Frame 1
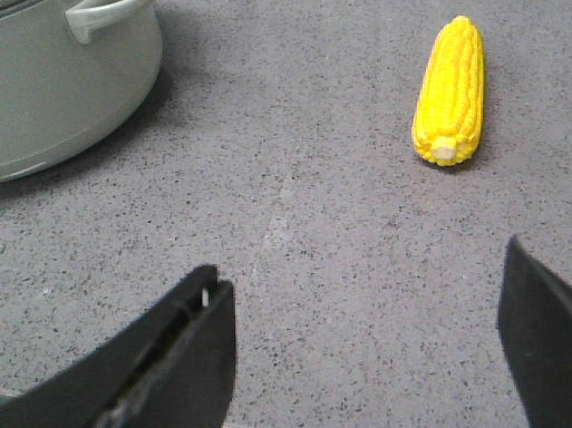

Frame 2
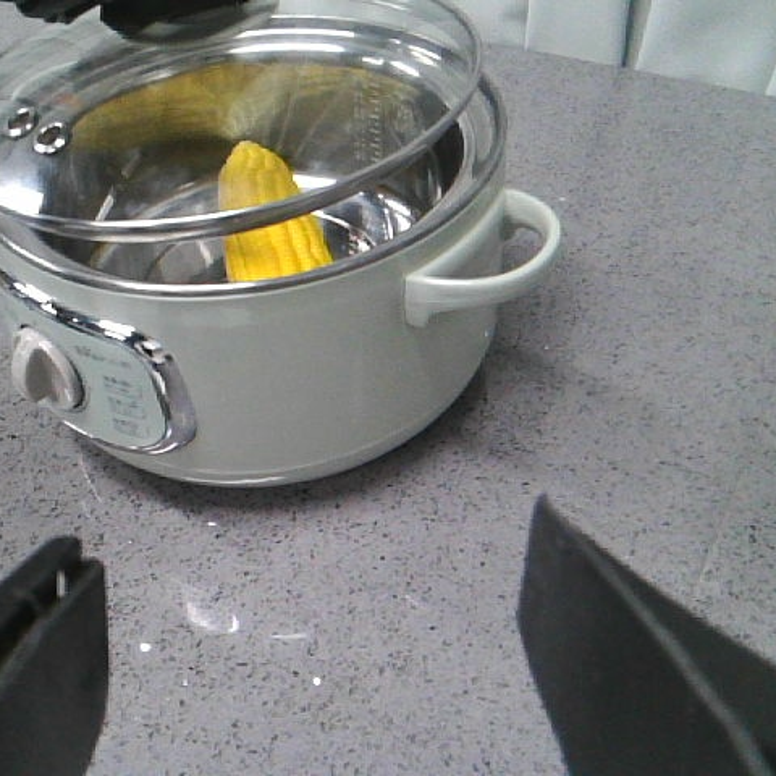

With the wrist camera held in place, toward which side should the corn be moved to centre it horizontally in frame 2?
right
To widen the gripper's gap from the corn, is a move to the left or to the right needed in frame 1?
left
